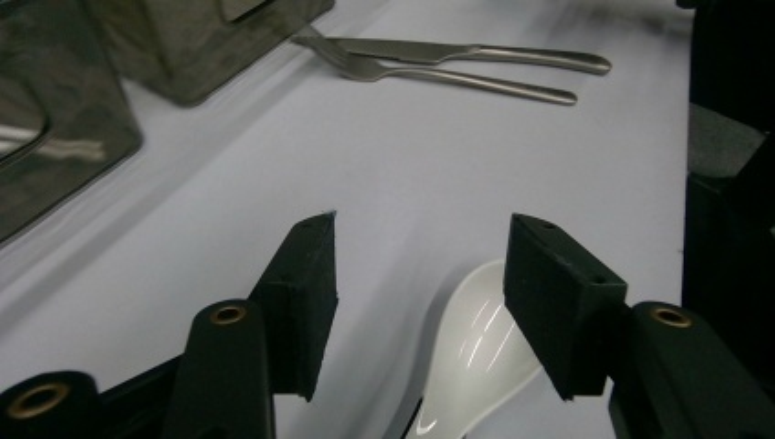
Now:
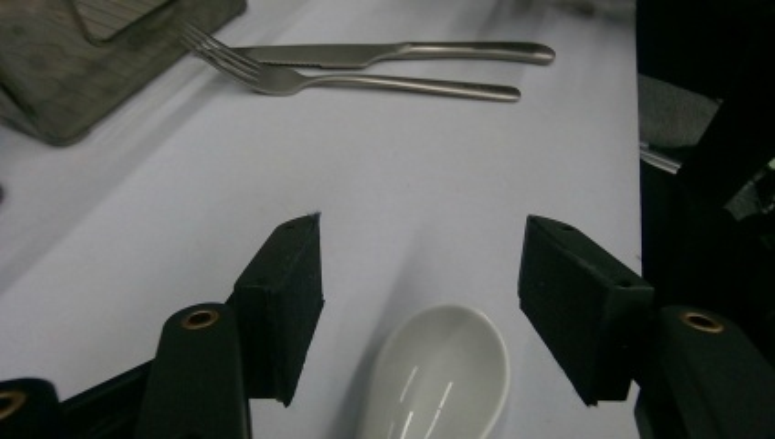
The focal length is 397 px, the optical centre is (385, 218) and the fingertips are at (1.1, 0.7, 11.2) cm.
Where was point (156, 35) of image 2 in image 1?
[265, 21]
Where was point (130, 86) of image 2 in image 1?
[240, 63]
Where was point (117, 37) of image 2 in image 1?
[242, 19]
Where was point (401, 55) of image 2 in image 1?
[471, 56]
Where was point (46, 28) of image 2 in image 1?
[198, 8]
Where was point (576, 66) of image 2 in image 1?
[634, 78]
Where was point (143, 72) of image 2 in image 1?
[251, 51]
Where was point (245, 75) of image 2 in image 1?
[335, 61]
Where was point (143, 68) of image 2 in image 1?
[251, 48]
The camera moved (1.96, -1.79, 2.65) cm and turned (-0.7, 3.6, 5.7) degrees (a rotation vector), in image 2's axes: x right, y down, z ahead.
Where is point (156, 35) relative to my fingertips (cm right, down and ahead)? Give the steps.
In image 1: (265, 21)
Lens distortion: small
Without the rotation = (265, 21) rotated by (0.7, -3.6, -5.7) degrees = (216, 25)
Disparity in x = 216 - 156 = 60 px
Pixels from centre = 216 - 385 = -169 px
Depth = (focal length * move right - pixels from centre * move ahead) / disparity = (397 * 1.96 - (-169) * 2.65) / 60 = (778.12 - (-447.85)) / 60 = 1225.97 / 60 = 20.4 cm
Right of the camera: about -11.9 cm
Down from the camera: about -9.6 cm
From the fingertips = (right, down, depth) - fingertips = (-11.9, -9.6, 20.4) - (1.1, 0.7, 11.2) = (-13.0, -10.3, 9.2) cm
Would the fingertips close on that exact spot? no
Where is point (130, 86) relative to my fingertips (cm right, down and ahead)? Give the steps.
In image 1: (240, 63)
Lens distortion: small
Without the rotation = (240, 63) rotated by (0.7, -3.6, -5.7) degrees = (195, 70)
Disparity in x = 195 - 130 = 65 px
Pixels from centre = 195 - 385 = -190 px
Depth = (focal length * move right - pixels from centre * move ahead) / disparity = (397 * 1.96 - (-190) * 2.65) / 65 = (778.12 - (-503.5)) / 65 = 1281.62 / 65 = 19.7 cm
Right of the camera: about -12.8 cm
Down from the camera: about -6.6 cm
From the fingertips = (right, down, depth) - fingertips = (-12.8, -6.6, 19.7) - (1.1, 0.7, 11.2) = (-13.9, -7.3, 8.5) cm
Would the fingertips close on that exact spot? no
